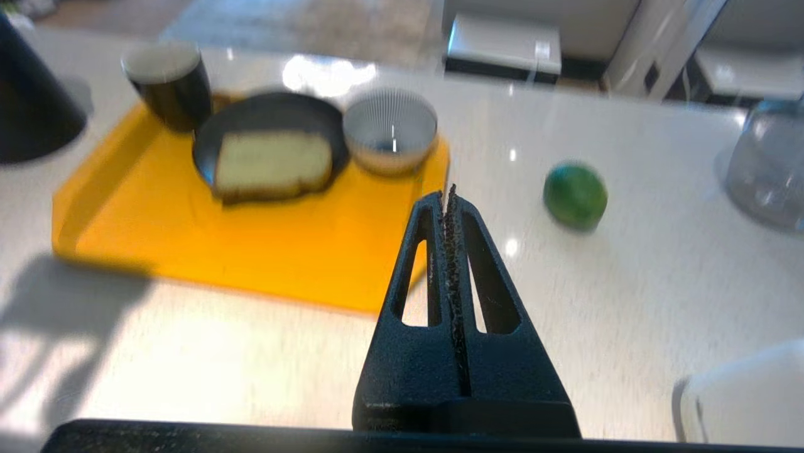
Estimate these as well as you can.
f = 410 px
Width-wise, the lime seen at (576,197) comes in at 0.072 m.
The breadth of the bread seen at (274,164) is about 0.133 m.
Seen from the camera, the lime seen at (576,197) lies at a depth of 0.450 m.
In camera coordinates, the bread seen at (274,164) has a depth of 0.478 m.
